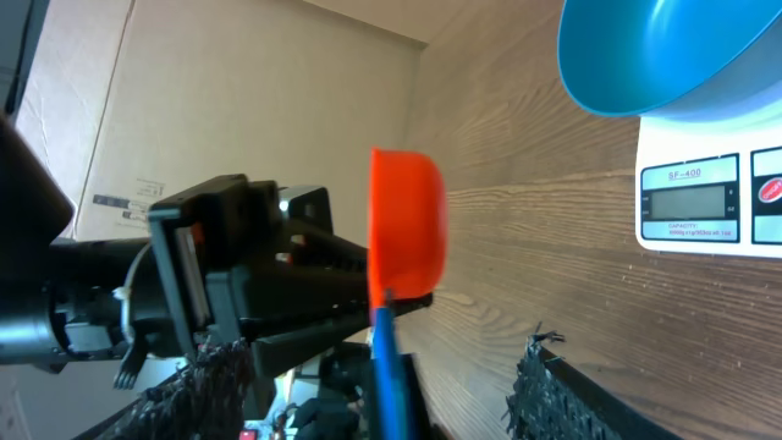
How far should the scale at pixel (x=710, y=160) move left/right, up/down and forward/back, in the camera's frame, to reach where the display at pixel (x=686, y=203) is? 0.005 meters to the left, 0.027 meters down and 0.015 meters forward
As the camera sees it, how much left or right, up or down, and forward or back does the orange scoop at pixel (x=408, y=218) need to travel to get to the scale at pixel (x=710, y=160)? 0.204 meters to the right, 0.038 meters up and 0.119 meters forward
